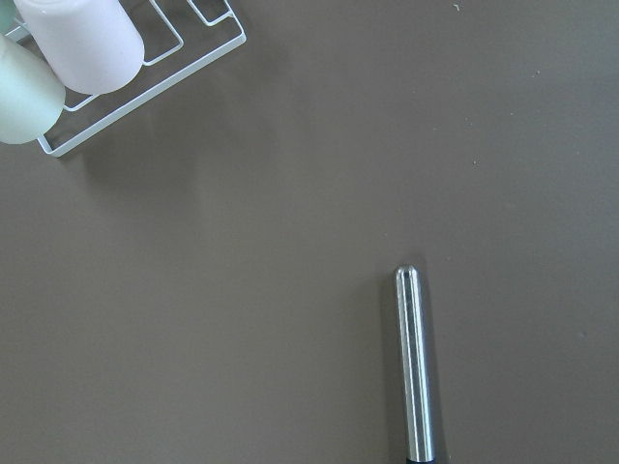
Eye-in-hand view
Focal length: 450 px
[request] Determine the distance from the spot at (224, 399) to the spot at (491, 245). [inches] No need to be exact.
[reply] 12
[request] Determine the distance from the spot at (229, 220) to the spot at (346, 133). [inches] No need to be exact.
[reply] 6
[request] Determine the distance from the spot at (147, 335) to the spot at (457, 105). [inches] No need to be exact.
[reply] 15
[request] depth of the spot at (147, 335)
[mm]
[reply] 439
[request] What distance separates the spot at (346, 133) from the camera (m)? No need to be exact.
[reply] 0.44
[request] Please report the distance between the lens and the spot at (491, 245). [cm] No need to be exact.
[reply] 43
